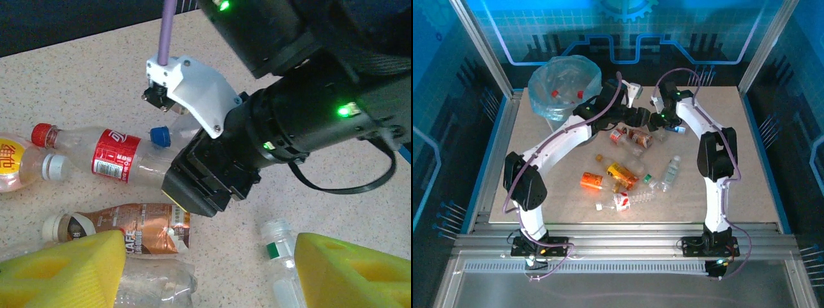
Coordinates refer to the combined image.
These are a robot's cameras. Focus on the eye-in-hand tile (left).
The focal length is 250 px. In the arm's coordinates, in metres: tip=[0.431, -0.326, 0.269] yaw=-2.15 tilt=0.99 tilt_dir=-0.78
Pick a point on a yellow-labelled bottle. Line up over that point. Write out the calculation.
Yellow-labelled bottle: pixel (16, 163)
Spot straight below the gripper: (150, 273)
Gap right in the image: about -0.158 m
Gap up in the image: about 0.100 m
Image right, in the arm's axes = (cos(yaw), sin(yaw)) = (cos(-2.15), sin(-2.15)) = (-0.547, -0.837)
Image up, in the arm's axes = (-sin(yaw), cos(yaw)) = (0.837, -0.547)
Move = gap right * image right + gap up * image up = -0.158 * (-0.547, -0.837) + 0.100 * (0.837, -0.547) = (0.170, 0.078) m
Goal = tip + move = (0.431, -0.326) + (0.170, 0.078) = (0.601, -0.248) m
Distance to move = sqrt(0.170^2 + 0.078^2) = 0.187 m
Lined up already (within 0.02 m)? 0.187 >= 0.02, so no
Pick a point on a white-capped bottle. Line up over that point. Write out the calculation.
White-capped bottle: pixel (280, 244)
Spot straight below the gripper: (150, 273)
Gap right in the image: about 0.160 m
Gap up in the image: about 0.037 m
Image right, in the arm's axes = (cos(yaw), sin(yaw)) = (cos(-2.15), sin(-2.15)) = (-0.547, -0.837)
Image up, in the arm's axes = (-sin(yaw), cos(yaw)) = (0.837, -0.547)
Move = gap right * image right + gap up * image up = 0.160 * (-0.547, -0.837) + 0.037 * (0.837, -0.547) = (-0.057, -0.154) m
Goal = tip + move = (0.431, -0.326) + (-0.057, -0.154) = (0.374, -0.480) m
Distance to move = sqrt((-0.057)^2 + (-0.154)^2) = 0.164 m
Lined up already (within 0.02 m)? 0.164 >= 0.02, so no
